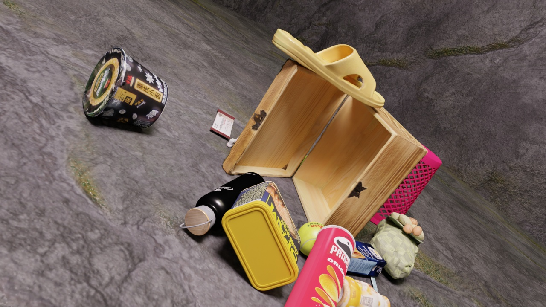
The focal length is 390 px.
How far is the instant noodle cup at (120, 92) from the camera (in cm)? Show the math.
Opposite edges: (90, 74), (163, 110)
Physical size across the line of sight ~ 15.5 cm
Apparent size = sqrt((163 - 90)**2 + (110 - 74)**2) = 81 px
Distance from the camera = focal length * physical size / apparent size = 390 * 15.5 / 81 = 74.6 cm
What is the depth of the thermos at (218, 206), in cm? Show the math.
Opposite edges: (253, 172), (192, 234)
Physical size across the line of sight ~ 15.0 cm
Apparent size = sqrt((253 - 192)**2 + (234 - 172)**2) = 87 px
Distance from the camera = focal length * physical size / apparent size = 390 * 15.0 / 87 = 67.2 cm
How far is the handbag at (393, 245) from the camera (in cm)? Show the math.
Opposite edges: (411, 217), (388, 274)
Physical size across the line of sight ~ 14.0 cm
Apparent size = sqrt((411 - 388)**2 + (274 - 217)**2) = 61 px
Distance from the camera = focal length * physical size / apparent size = 390 * 14.0 / 61 = 89.5 cm
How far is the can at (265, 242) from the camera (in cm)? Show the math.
Opposite edges: (243, 190), (287, 284)
Physical size across the line of sight ~ 16.3 cm
Apparent size = sqrt((287 - 243)**2 + (284 - 190)**2) = 104 px
Distance from the camera = focal length * physical size / apparent size = 390 * 16.3 / 104 = 61.1 cm
